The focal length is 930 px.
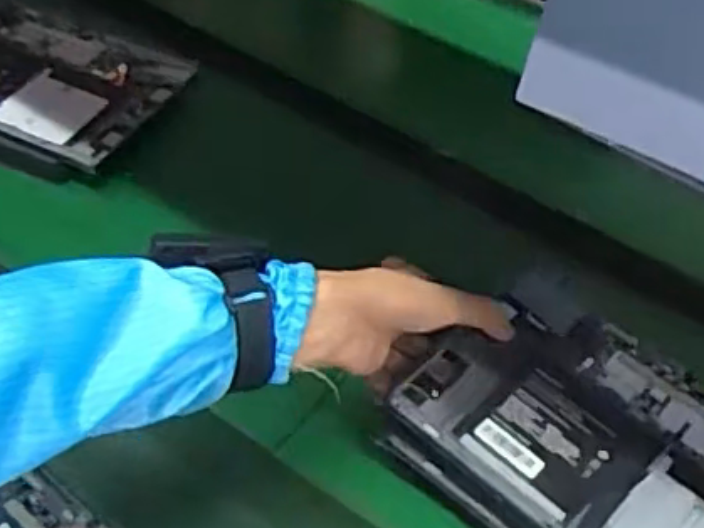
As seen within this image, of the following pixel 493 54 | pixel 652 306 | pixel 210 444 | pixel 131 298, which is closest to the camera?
pixel 131 298

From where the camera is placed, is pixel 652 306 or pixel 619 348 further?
pixel 652 306

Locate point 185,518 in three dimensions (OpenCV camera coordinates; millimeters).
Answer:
(-99, 152, 557)

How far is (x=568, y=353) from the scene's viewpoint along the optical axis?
2.006 ft

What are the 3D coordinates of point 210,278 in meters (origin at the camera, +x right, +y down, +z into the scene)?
(-0.076, 0.008, 0.503)

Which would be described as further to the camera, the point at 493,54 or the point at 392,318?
the point at 493,54

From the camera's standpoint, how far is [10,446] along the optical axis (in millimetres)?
421

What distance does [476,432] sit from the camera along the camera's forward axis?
22.15 inches

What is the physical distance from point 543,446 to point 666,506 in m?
0.08

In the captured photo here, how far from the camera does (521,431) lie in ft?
1.86

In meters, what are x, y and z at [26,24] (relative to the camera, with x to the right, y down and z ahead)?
(-0.314, -0.230, 0.896)

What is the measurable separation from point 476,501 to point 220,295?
199 mm

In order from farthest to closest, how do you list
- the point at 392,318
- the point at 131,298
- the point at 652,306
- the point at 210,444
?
1. the point at 652,306
2. the point at 210,444
3. the point at 392,318
4. the point at 131,298

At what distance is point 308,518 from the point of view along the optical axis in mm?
568

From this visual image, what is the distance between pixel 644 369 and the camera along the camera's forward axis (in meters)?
0.61

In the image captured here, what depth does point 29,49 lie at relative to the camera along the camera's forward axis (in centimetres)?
87.5

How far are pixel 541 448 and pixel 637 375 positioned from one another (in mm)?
92

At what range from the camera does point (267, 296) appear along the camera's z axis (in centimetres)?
50.6

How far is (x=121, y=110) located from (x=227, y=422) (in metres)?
0.33

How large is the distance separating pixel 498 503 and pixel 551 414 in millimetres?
71

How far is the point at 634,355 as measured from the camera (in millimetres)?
615

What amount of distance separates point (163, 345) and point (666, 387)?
0.33m

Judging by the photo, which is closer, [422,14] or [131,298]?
[131,298]
